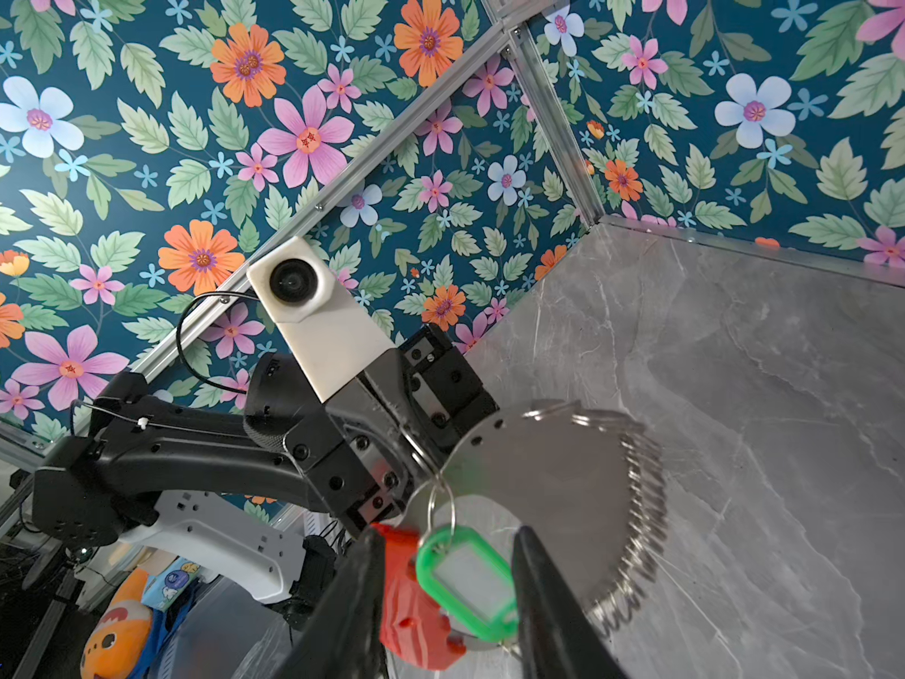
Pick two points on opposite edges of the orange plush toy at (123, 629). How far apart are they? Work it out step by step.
Physical span ≈ 10.5 cm
Endpoints: (100, 619), (147, 640)
Span in the image = √((147 − 100)² + (640 − 619)²) = 51 px
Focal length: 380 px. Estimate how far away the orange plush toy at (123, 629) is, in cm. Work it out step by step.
Depth = focal length × physical span ÷ span in the image = 380 × 10.5 ÷ 51 = 78.2 cm
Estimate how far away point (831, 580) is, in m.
0.311
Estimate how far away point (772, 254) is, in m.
0.523
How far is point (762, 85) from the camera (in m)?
0.428
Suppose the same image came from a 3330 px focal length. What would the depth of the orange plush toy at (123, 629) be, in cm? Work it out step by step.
Depth = focal length × physical span ÷ span in the image = 3330 × 10.5 ÷ 51 = 685.6 cm
